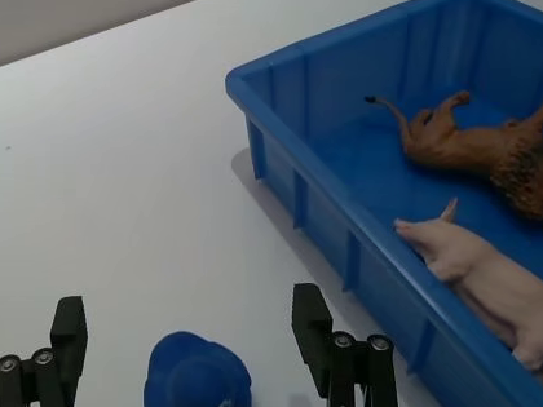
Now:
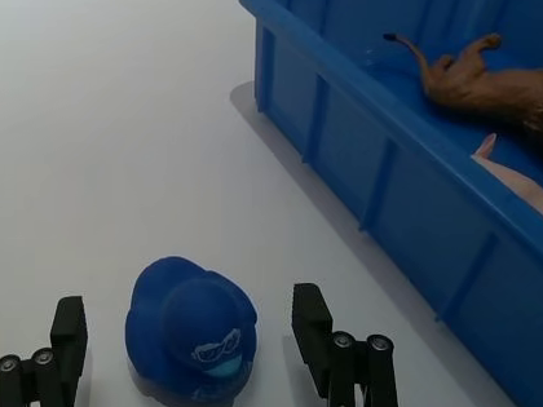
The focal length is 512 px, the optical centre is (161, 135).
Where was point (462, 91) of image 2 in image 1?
[435, 150]
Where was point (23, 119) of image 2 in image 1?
[52, 201]
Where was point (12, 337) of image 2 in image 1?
out of view
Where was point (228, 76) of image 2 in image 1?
[229, 142]
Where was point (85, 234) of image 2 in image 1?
[110, 308]
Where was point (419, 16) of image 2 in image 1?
[397, 75]
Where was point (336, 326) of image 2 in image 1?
hidden
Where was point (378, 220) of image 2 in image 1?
[357, 283]
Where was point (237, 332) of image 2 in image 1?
[230, 401]
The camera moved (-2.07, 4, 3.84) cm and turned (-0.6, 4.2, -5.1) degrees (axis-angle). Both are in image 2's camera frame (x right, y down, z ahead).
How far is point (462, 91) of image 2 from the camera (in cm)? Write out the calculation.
In image 1: (435, 150)
Lens distortion: small
With the camera's turn undone = (435, 150) rotated by (0.6, -4.2, 5.1) degrees = (386, 166)
Shift in x = 386 - 462 = -76 px
Pixels from centre = 386 - 161 = 225 px
Depth = (focal length * move right - pixels from centre * move ahead) / shift = (512 * (-2.07) - 225 * 3.84) / (-76) = (-1059.84 - 864) / (-76) = -1923.84 / (-76) = 25.3 cm
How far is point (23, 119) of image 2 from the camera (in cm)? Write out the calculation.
In image 1: (52, 201)
Lens distortion: small
With the camera's turn undone = (52, 201) rotated by (0.6, -4.2, 5.1) degrees = (7, 185)
Shift in y = 185 - 119 = 66 px
Pixels from centre = 185 - 135 = 50 px
Depth = (focal length * move down - pixels from centre * move ahead) / shift = (512 * 4 - 50 * 3.84) / 66 = (2048 - 192) / 66 = 1856 / 66 = 28.1 cm
